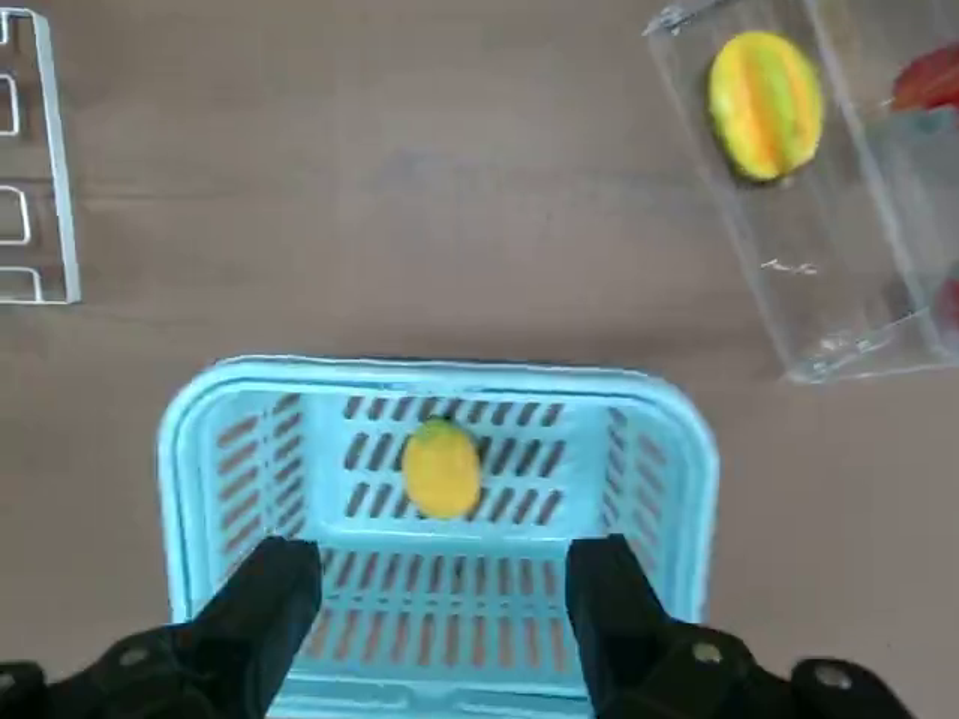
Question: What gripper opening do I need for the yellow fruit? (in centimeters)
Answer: I'd say 6.4 cm.

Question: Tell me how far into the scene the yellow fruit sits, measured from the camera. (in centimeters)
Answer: It's roughly 46.4 cm from the lens.

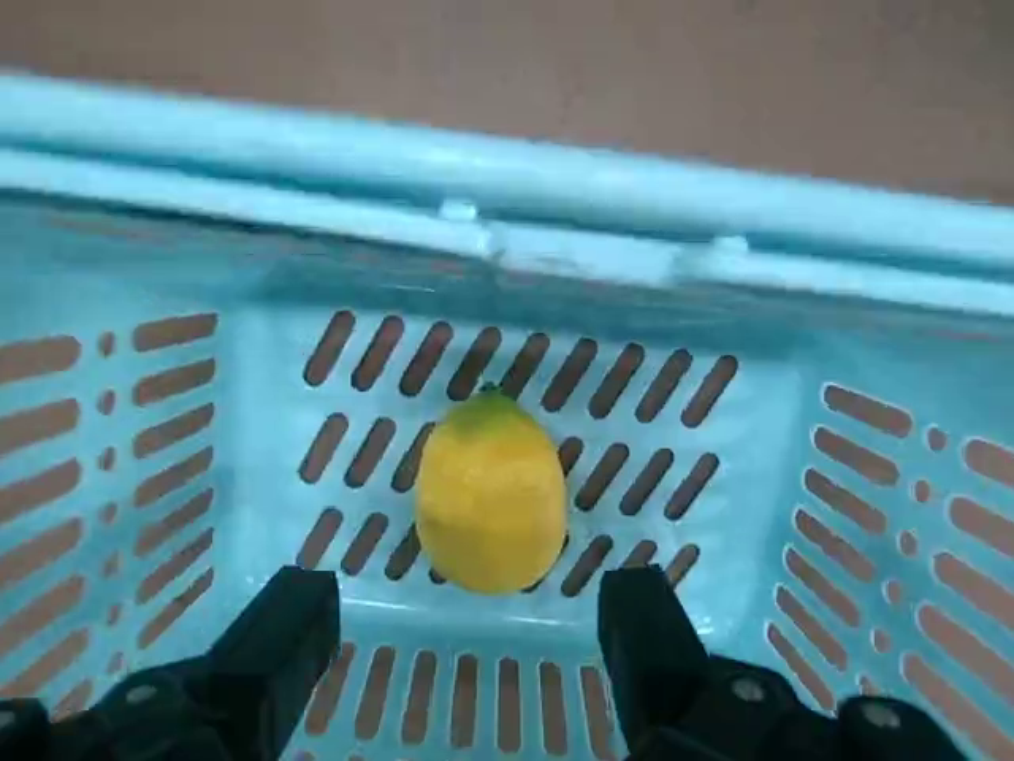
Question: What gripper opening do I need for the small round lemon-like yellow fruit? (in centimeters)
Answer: I'd say 6.1 cm.

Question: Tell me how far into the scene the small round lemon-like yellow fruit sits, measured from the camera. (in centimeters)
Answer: It's roughly 23.5 cm from the lens.

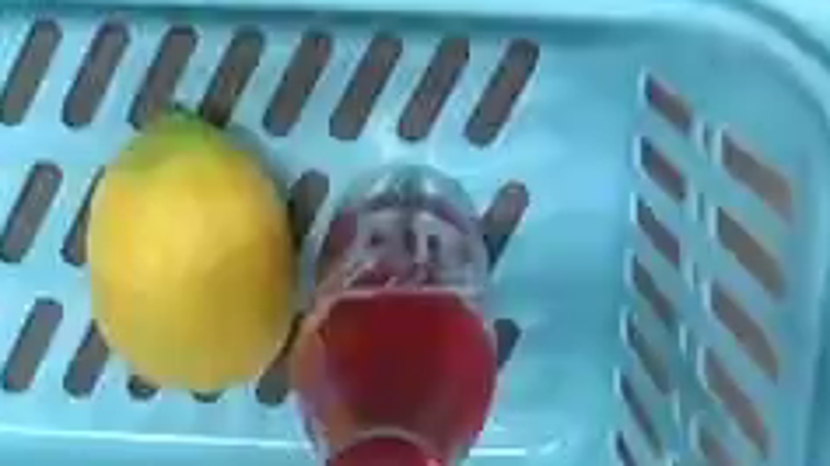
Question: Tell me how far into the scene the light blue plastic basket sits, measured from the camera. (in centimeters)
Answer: It's roughly 29.1 cm from the lens.

